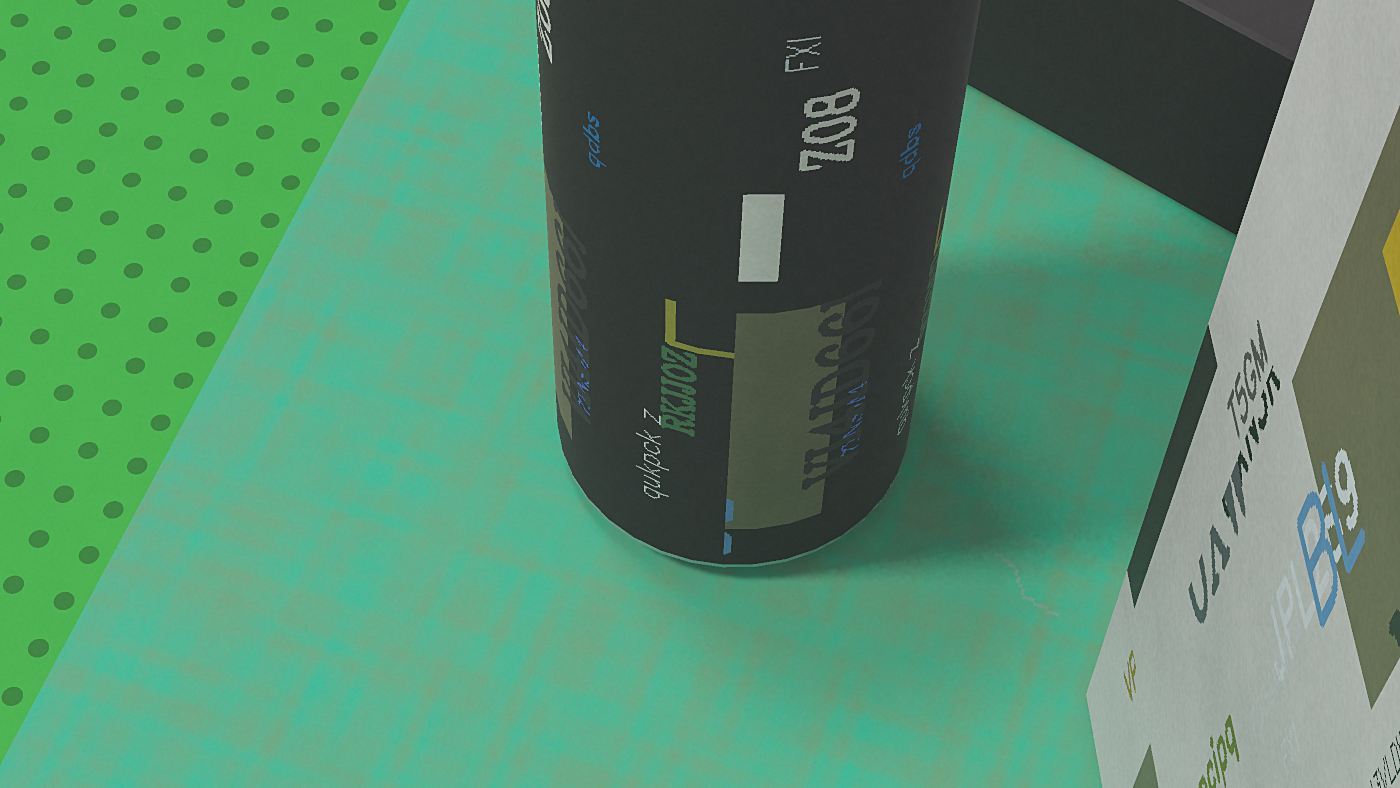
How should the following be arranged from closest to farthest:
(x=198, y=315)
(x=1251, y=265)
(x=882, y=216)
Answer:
(x=1251, y=265) < (x=882, y=216) < (x=198, y=315)

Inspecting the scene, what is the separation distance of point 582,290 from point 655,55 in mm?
57

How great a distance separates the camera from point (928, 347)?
1.304 ft

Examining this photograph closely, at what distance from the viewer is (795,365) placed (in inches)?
12.89

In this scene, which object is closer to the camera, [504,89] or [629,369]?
[629,369]

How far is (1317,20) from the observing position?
0.24 metres

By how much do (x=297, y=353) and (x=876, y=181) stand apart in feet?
0.42

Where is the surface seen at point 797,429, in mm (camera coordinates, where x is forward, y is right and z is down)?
(341, 13, 5)

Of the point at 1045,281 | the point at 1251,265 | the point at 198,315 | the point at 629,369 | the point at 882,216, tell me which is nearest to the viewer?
the point at 1251,265

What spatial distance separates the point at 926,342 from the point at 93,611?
132mm

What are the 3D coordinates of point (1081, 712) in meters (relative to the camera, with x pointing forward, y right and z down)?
(0.364, 0.054, 0.045)

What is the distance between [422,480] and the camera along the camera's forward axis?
38.3cm

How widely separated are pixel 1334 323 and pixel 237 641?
184 millimetres

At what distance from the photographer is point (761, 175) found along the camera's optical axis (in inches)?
11.54

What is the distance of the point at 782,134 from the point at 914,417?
11.1 cm

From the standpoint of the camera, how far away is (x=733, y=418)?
0.34 m

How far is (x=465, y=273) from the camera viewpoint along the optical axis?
15.88 inches

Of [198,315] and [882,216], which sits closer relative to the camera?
[882,216]

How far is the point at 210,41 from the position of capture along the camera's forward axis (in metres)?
1.28

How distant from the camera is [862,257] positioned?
0.31 metres

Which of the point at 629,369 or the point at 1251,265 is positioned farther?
the point at 629,369

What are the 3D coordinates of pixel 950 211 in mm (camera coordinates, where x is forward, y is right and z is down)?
(412, 40, -29)

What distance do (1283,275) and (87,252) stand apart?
39.89 inches
